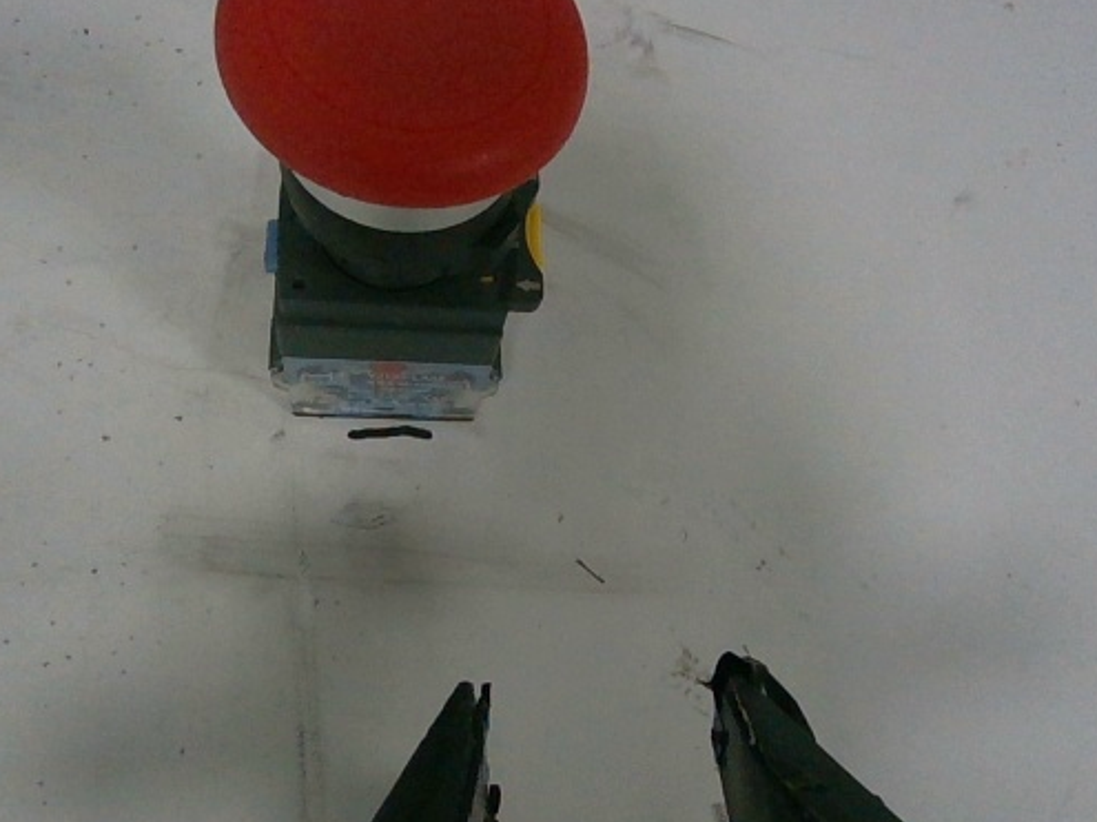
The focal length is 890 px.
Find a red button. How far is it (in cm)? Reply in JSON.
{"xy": [408, 78], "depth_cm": 9.0}
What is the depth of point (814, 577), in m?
0.162
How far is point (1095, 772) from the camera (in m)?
0.161
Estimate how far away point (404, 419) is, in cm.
15.8
